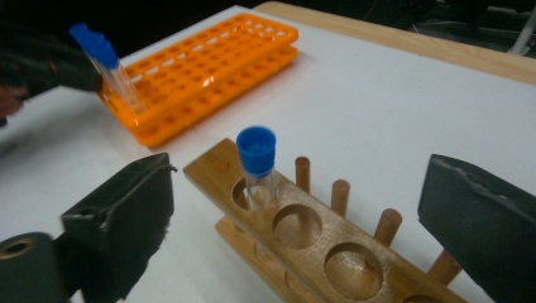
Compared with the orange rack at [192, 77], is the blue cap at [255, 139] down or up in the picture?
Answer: Down
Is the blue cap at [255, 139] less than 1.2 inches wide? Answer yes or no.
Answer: Yes
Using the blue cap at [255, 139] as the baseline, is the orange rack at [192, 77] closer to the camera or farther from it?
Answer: Farther
